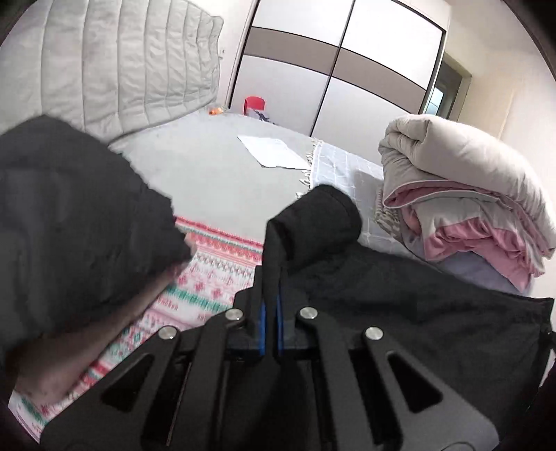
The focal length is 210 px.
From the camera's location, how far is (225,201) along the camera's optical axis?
47.1 centimetres

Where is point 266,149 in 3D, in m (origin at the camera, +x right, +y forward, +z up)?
(-0.018, 0.766, 0.273)

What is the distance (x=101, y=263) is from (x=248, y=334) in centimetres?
15.2

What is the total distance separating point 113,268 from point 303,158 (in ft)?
2.51

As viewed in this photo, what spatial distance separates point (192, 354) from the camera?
60mm

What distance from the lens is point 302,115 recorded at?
4.865ft

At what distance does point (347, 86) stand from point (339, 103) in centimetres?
16.4

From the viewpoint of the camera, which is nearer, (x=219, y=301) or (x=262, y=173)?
(x=219, y=301)

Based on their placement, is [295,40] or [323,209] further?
[295,40]

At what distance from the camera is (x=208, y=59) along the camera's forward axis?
2.629 ft

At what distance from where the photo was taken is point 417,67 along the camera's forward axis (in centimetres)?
105.8

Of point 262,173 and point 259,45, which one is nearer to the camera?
point 262,173

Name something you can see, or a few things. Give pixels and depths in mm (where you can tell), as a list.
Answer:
- padded grey headboard [121, 69]: 408 mm
- white paper [274, 150]: 773 mm
- large black garment [399, 295]

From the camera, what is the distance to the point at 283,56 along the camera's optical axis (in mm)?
1240

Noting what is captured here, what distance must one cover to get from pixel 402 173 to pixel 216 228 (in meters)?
0.46

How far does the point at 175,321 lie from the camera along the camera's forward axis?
9.45 inches

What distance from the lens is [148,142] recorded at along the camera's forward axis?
60.4 centimetres

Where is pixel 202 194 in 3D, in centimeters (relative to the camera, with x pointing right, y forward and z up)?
(-15.9, 47.2, 6.4)
